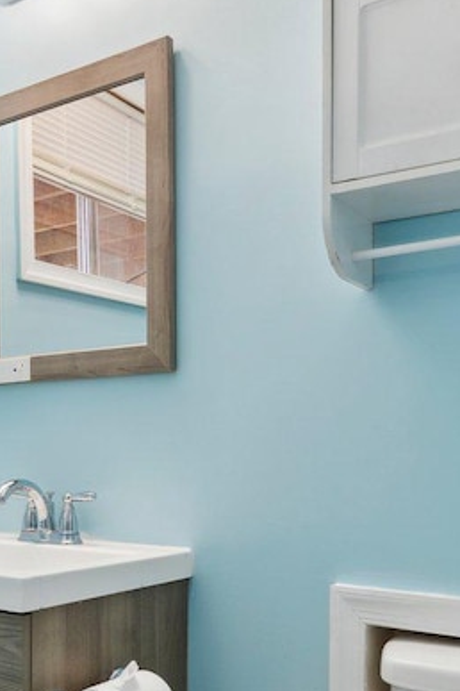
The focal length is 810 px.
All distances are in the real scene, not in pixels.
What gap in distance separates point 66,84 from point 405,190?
881mm

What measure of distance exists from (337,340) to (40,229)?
31.5 inches

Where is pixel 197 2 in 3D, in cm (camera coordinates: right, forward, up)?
(-7, 173, 64)

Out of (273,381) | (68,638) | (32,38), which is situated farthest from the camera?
(32,38)

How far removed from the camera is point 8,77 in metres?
2.02

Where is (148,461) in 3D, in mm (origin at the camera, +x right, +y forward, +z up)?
(-168, 1639, -245)

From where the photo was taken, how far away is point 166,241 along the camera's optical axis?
165cm

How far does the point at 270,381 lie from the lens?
1.51 m

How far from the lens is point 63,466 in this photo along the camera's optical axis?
1.76 metres

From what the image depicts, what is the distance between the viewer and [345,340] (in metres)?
1.45

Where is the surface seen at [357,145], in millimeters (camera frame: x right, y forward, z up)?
(191, 1306, 288)

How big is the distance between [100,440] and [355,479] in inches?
23.3

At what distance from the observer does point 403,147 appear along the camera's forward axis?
1.27 metres

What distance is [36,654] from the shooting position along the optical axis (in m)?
1.15

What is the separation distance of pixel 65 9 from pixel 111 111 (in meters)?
0.29

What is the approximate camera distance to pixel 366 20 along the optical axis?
4.38 feet

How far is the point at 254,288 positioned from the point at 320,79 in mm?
372

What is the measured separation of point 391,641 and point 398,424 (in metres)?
0.36

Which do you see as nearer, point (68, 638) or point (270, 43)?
point (68, 638)

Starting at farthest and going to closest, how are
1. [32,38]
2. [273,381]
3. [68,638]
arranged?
[32,38] → [273,381] → [68,638]

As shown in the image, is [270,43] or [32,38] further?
[32,38]

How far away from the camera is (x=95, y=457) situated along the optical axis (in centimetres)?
171
